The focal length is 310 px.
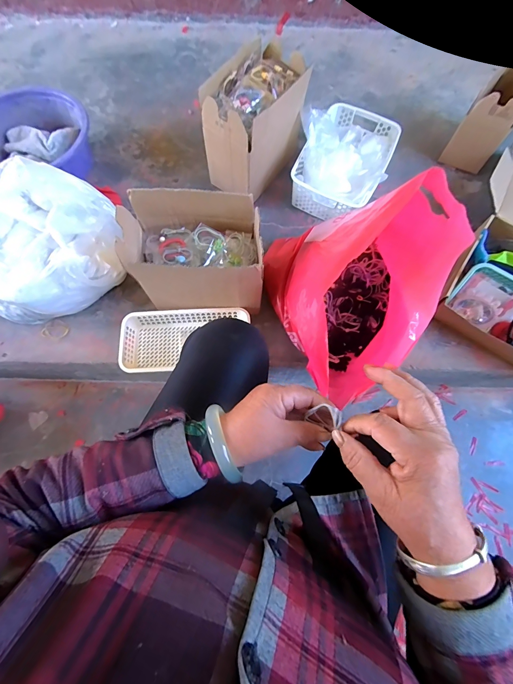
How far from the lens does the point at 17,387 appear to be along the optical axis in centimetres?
84.1

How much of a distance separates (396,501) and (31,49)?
1538 millimetres

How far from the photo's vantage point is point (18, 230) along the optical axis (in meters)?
0.631

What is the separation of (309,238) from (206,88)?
14.46 inches

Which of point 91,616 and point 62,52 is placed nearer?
point 91,616

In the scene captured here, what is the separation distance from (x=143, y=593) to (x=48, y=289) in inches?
22.67

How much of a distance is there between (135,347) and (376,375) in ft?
1.805

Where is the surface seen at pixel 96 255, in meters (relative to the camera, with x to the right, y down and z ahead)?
(-0.311, -0.168, 0.603)

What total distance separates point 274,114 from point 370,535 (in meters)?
0.751

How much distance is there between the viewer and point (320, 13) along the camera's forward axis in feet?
3.408

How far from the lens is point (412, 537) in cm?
22.1

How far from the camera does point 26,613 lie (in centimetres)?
16.8

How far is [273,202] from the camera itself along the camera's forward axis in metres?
0.806

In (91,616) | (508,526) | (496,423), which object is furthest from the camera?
(496,423)

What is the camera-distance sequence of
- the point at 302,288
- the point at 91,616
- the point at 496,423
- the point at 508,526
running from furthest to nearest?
the point at 496,423 > the point at 508,526 > the point at 302,288 > the point at 91,616

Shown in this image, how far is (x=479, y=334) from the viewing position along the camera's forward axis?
64.3cm

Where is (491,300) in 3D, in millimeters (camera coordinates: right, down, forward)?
(484, -85, 638)

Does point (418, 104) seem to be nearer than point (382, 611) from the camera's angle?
No

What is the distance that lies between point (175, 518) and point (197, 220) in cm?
52.0

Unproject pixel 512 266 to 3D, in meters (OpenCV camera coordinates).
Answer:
(0.567, -0.168, 0.686)

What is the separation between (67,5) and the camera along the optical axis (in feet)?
3.276

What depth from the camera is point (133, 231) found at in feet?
1.892

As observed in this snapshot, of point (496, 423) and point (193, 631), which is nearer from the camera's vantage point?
point (193, 631)
